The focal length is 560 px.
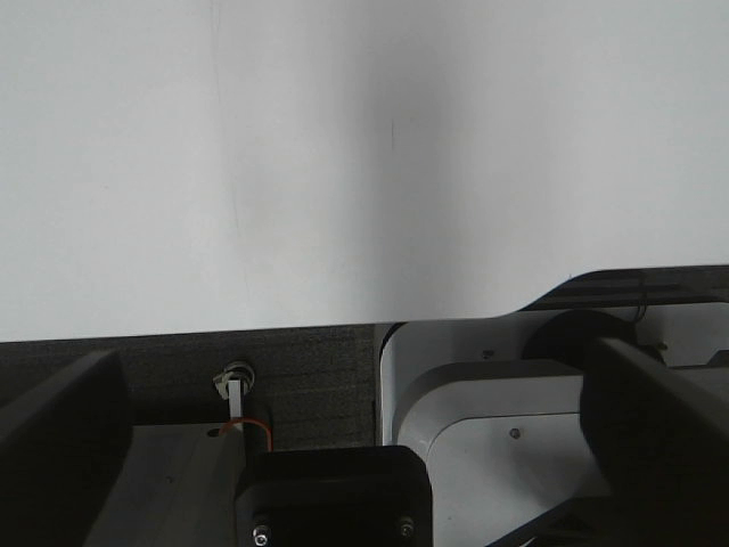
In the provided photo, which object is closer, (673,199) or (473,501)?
(673,199)

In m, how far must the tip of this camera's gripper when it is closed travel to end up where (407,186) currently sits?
0.185

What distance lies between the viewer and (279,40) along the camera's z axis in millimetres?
277

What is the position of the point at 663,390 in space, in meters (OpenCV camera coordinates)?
(0.051, 0.024, 0.095)

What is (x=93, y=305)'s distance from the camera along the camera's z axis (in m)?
0.297

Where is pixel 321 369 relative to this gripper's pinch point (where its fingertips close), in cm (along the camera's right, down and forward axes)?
(-8.8, 23.0, 109.5)

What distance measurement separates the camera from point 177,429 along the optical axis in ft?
3.993

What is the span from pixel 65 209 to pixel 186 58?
9.8 cm

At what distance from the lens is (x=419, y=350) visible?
2.287ft

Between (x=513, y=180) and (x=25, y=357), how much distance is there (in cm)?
116.2

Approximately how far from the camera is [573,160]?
0.966 feet

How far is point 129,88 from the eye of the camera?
0.278 m

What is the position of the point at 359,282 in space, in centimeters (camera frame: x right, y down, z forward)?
(-0.2, 1.8, 30.0)

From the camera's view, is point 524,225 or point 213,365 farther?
point 213,365

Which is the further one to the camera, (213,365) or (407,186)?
(213,365)

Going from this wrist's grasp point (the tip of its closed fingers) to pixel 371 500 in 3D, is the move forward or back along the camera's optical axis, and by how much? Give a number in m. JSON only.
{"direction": "forward", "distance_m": 0.151}

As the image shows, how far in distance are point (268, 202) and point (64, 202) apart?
10.2 centimetres

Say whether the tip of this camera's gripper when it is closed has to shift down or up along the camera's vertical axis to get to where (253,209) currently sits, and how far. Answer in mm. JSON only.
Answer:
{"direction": "up", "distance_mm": 52}

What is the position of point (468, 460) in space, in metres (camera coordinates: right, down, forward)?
(0.096, 0.191, 0.510)

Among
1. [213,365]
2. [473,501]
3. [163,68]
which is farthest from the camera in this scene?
[213,365]

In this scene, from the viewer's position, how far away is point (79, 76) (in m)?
0.276

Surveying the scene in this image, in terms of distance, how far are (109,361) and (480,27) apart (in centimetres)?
24.0

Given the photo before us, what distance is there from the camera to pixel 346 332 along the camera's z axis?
1.194 meters

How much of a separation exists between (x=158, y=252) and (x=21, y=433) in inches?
8.50

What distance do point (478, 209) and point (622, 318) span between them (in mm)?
522

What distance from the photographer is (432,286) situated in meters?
0.303

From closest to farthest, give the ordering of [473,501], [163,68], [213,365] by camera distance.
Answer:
1. [163,68]
2. [473,501]
3. [213,365]
